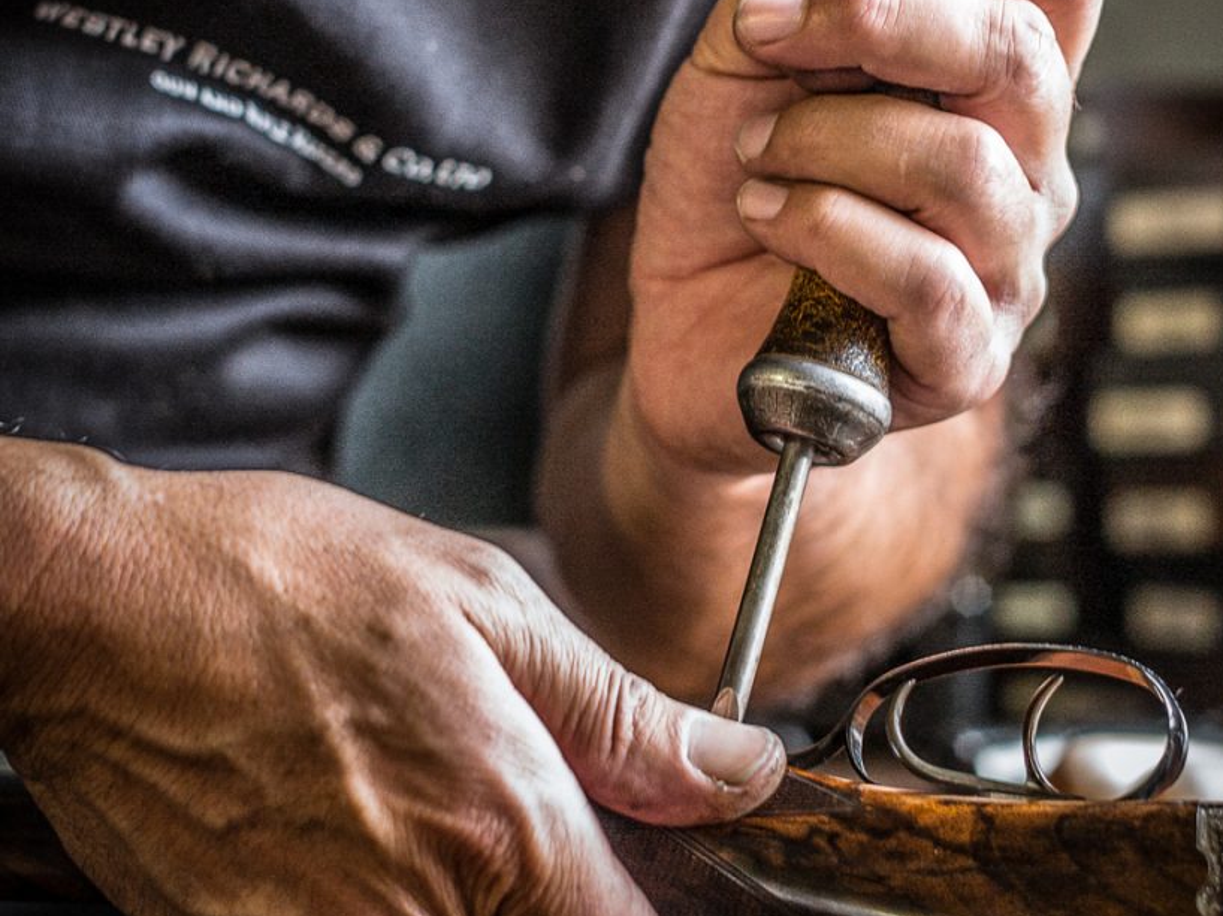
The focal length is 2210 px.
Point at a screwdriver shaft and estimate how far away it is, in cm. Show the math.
Location: (763, 579)
Opposite edges: (727, 715), (802, 438)
Span in pixels = √((802 - 727)² + (715 - 438)²) = 287 px
Physical span ≈ 6.2 cm
Depth = focal length × physical span / span in pixels = 2210 × 6.2 / 287 = 47.7 cm
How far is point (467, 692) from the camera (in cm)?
44.6
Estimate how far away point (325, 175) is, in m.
0.616
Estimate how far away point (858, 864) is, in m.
0.442
